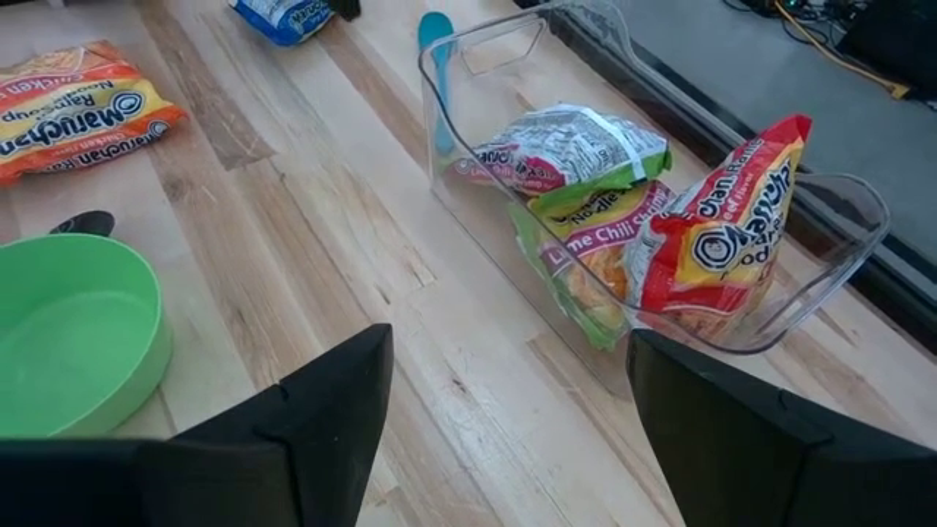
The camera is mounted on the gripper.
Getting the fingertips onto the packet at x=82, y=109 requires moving 28.7cm left, 4.3cm up and 25.9cm forward.
